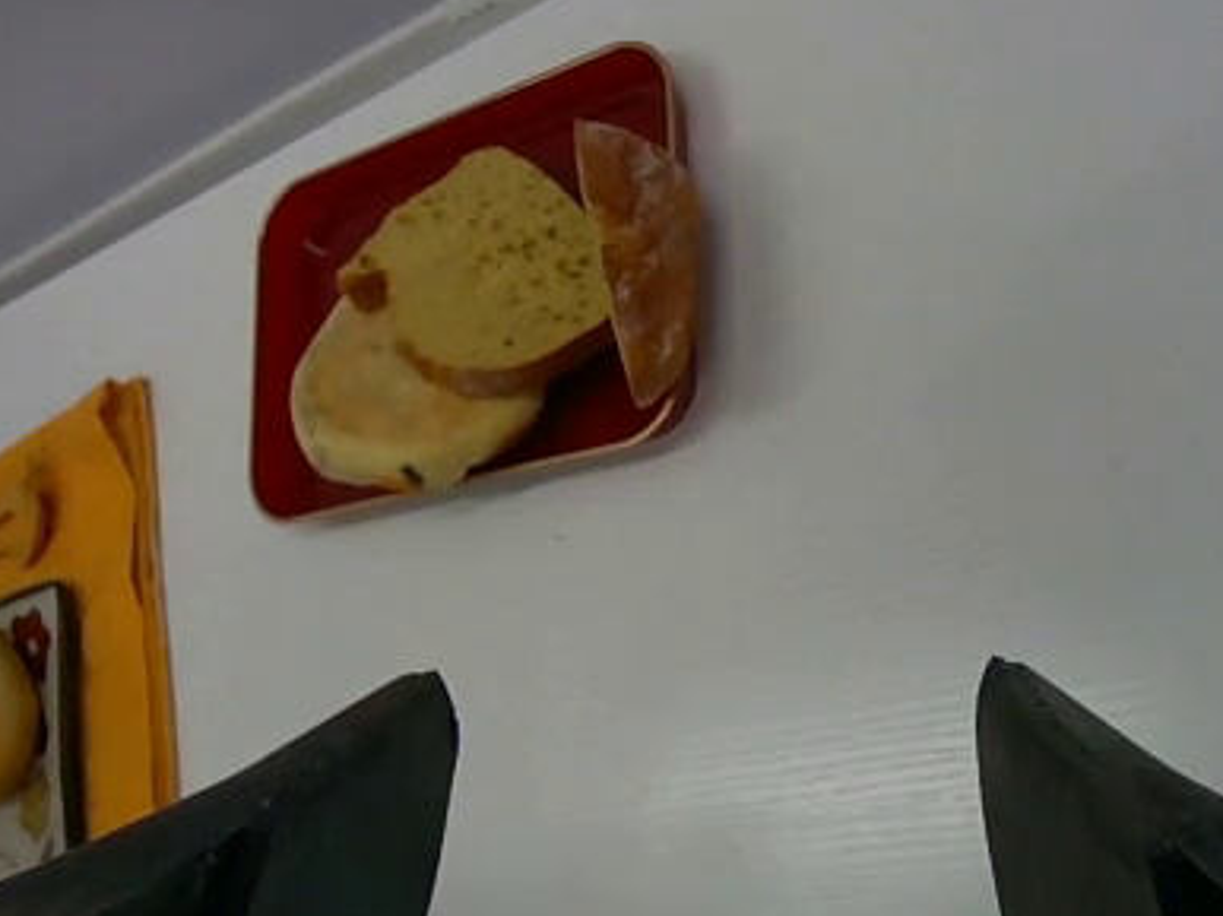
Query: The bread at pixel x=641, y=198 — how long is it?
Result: about 0.086 m
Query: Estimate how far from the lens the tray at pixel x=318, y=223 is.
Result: about 0.583 m
